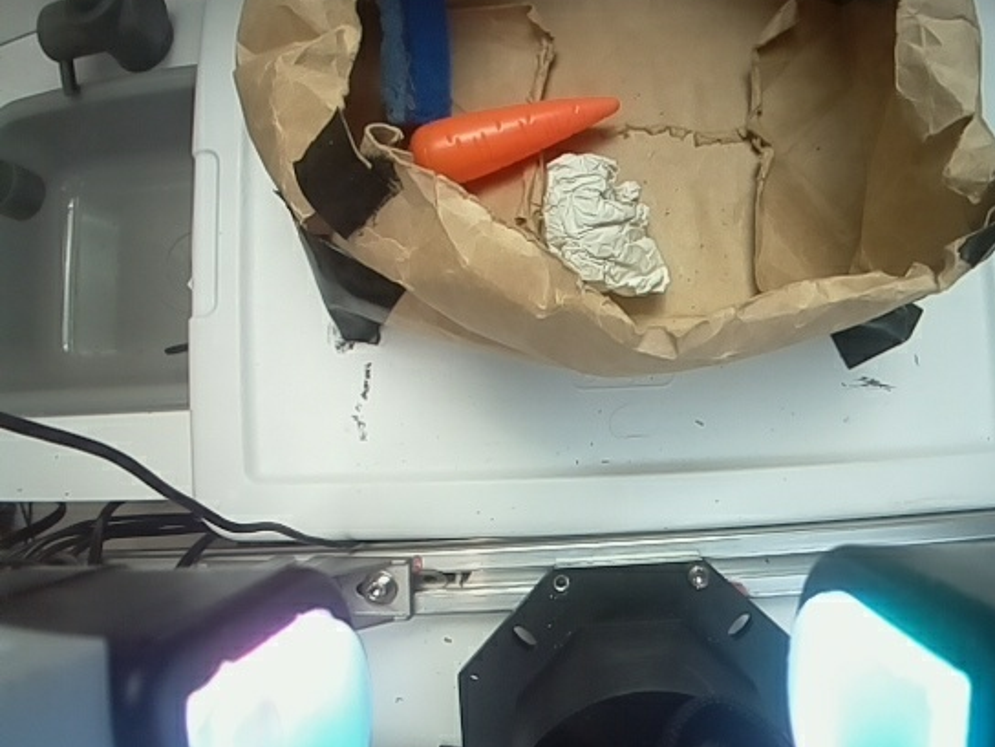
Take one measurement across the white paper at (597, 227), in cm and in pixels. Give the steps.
Real size ≈ 5.8 cm
Edge pixels: (574, 154), (619, 293)
Size in the image = √((619 - 574)² + (293 - 154)²) = 146 px
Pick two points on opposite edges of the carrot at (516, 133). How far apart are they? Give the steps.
Real size ≈ 2.3 cm
Edge pixels: (508, 106), (524, 159)
Size in the image = √((524 - 508)² + (159 - 106)²) = 55 px
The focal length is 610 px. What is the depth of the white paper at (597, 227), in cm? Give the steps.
Distance = focal length · real size / size in the image = 610 · 5.8 / 146 = 24.2 cm
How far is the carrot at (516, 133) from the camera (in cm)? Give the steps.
Distance = focal length · real size / size in the image = 610 · 2.3 / 55 = 25.5 cm
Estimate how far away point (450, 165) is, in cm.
26.1
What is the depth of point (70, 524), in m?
0.287
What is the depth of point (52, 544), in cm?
28.9
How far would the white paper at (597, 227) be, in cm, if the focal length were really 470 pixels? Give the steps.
Distance = focal length · real size / size in the image = 470 · 5.8 / 146 = 18.7 cm
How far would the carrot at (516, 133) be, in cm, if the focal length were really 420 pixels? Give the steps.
Distance = focal length · real size / size in the image = 420 · 2.3 / 55 = 17.6 cm
